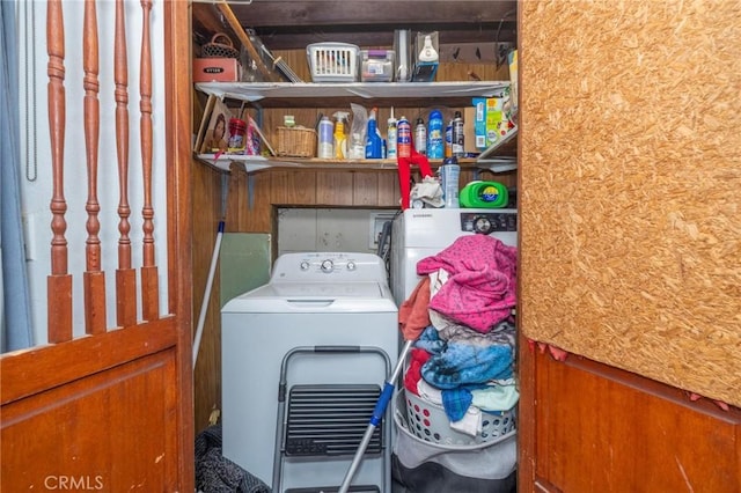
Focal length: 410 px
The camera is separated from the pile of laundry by 1.52 m.
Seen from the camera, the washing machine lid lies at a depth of 1.71 m.
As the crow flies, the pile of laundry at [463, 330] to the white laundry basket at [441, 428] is 0.36 m.
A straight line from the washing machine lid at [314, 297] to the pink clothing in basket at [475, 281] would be 0.66 m long.
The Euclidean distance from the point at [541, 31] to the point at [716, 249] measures 0.75 m.
